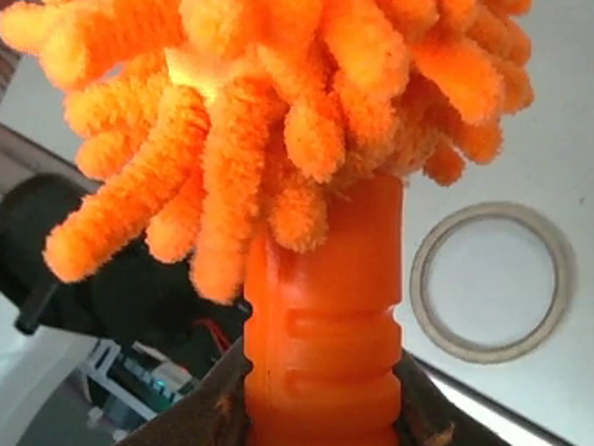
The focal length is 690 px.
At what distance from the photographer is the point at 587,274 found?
0.37m

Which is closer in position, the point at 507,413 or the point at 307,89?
the point at 307,89

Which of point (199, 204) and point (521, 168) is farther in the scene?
point (521, 168)

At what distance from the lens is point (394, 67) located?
0.08 m

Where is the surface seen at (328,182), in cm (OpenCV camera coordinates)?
(0.4, -0.6, 9.6)

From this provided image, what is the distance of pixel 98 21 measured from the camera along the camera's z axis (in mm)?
86

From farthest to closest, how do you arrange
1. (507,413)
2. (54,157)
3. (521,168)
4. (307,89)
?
1. (54,157)
2. (521,168)
3. (507,413)
4. (307,89)

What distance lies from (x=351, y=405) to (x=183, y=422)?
2.4cm

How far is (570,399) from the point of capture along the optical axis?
0.36 metres

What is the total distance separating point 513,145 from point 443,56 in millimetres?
335

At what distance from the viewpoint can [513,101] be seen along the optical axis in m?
0.11

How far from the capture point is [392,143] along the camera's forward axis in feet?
0.32

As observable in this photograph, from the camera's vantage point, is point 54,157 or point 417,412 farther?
point 54,157

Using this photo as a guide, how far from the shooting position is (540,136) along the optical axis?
0.40m

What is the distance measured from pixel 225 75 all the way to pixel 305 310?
3.5 cm

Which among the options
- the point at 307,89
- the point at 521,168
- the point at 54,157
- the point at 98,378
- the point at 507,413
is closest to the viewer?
the point at 307,89

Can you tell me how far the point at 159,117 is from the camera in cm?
9.3

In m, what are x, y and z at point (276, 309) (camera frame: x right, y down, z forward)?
(-0.003, 0.013, 0.103)

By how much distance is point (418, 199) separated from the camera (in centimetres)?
42.8

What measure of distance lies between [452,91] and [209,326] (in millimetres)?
384

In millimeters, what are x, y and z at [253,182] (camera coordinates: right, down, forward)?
(-5, -5, 86)

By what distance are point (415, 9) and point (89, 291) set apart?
0.31m

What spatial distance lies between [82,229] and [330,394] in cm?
4.2
